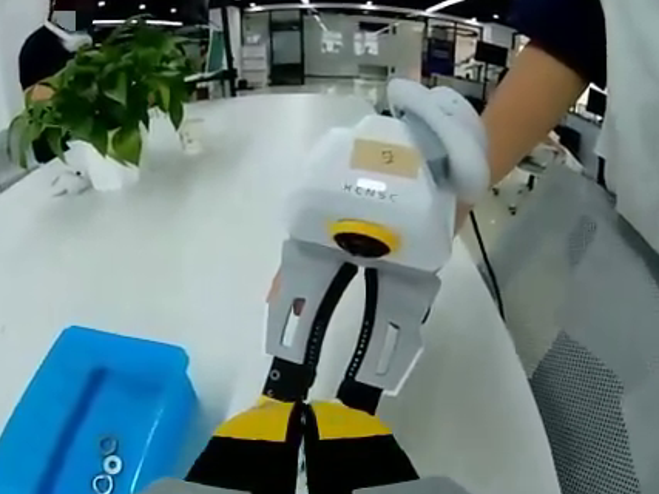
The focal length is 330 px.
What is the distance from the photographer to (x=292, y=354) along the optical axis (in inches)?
6.42

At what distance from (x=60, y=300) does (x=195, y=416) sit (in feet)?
0.81

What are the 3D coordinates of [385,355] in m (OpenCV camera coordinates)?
(0.029, 0.054, 0.157)

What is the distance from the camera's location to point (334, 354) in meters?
0.27

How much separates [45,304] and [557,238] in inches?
23.61

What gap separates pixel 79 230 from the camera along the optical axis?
42.8 centimetres

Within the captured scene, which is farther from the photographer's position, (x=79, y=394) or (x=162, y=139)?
(x=162, y=139)

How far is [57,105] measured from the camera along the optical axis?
385 millimetres

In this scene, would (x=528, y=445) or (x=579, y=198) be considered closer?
(x=528, y=445)

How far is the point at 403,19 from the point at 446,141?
6780 mm

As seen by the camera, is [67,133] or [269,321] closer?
[269,321]

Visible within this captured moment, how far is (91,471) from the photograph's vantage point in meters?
0.15

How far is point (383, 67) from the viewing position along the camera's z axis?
5.65 meters

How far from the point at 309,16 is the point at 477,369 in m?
6.71

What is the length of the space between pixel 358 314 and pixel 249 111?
1124mm

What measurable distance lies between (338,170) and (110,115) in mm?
534

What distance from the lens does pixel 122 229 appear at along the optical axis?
1.421 ft

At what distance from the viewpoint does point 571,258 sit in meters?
0.27

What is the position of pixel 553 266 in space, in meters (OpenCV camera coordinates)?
(0.242, 0.018, 0.293)

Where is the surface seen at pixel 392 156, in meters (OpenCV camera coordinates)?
(0.025, -0.035, 0.123)

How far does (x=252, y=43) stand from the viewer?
17.892 feet

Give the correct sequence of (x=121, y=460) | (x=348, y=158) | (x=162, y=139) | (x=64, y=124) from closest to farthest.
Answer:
(x=348, y=158) < (x=121, y=460) < (x=64, y=124) < (x=162, y=139)

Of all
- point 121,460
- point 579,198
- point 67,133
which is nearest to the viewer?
point 121,460
